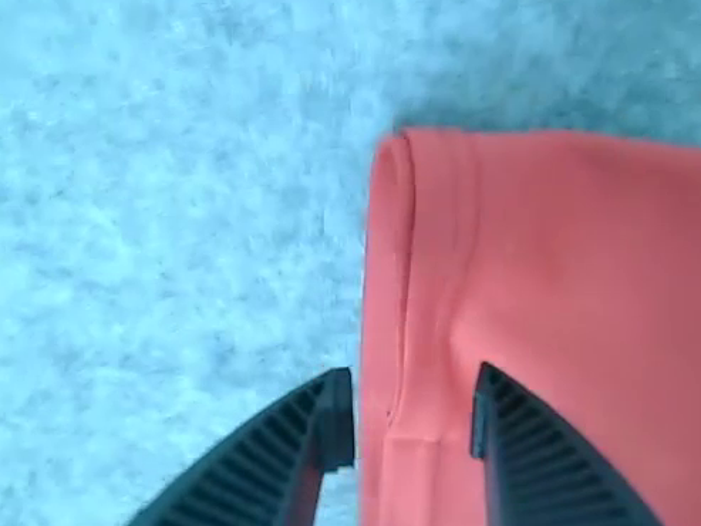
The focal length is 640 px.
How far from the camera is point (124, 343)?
209mm

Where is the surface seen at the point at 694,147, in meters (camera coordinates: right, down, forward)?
(0.100, -0.034, 0.182)

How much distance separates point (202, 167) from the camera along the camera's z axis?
19.8cm

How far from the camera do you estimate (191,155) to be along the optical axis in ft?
0.650

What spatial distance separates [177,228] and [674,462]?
0.161 meters

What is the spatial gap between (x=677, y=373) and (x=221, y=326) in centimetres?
13.7

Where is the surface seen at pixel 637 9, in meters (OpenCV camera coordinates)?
(0.081, -0.071, 0.178)

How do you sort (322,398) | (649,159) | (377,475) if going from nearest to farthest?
1. (322,398)
2. (649,159)
3. (377,475)

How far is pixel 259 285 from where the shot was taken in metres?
0.202

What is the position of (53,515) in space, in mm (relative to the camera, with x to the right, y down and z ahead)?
(-100, 85, 222)

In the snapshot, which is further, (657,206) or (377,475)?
(377,475)

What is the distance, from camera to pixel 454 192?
0.582 feet

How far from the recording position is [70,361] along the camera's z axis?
0.695 ft

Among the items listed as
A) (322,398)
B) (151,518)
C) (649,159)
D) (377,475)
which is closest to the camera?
(151,518)

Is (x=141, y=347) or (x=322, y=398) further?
(x=141, y=347)

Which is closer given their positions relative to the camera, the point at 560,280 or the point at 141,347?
the point at 560,280

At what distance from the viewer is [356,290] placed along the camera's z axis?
0.652 ft

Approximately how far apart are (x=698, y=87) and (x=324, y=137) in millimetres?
109

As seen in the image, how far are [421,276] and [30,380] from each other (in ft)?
0.434

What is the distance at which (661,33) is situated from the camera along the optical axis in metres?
0.178

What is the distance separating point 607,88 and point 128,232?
5.89 inches

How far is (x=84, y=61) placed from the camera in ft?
0.645

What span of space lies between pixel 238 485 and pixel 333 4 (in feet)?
0.458
